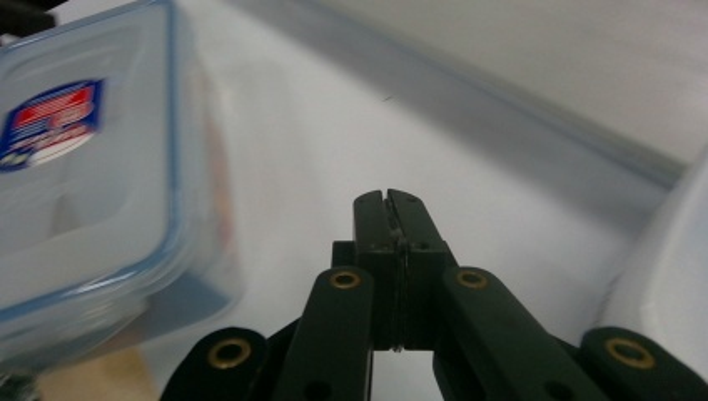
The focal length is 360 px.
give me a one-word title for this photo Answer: gripper
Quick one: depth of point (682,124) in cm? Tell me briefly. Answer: 17.4 cm, roughly.
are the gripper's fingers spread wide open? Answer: no, they're closed together
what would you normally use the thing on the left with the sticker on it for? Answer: it's normally used for storing food and keeping it fresh.
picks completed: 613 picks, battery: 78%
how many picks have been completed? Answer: 613 picks
